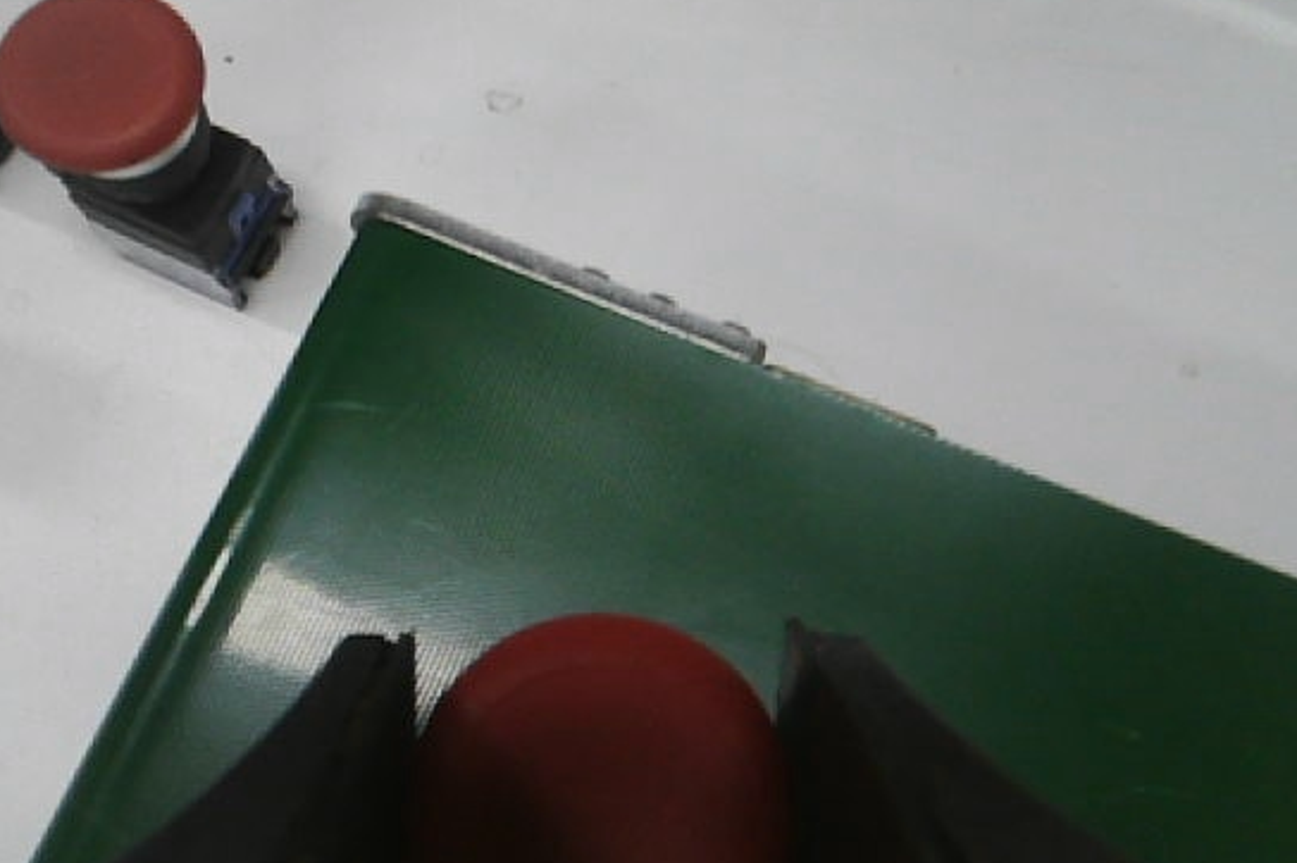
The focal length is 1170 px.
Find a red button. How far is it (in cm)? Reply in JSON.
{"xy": [602, 821], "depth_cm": 11.1}
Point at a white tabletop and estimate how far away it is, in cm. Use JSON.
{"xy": [950, 163], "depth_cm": 29.8}
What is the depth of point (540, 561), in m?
0.199
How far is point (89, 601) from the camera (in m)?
0.264
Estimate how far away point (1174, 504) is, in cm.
27.7
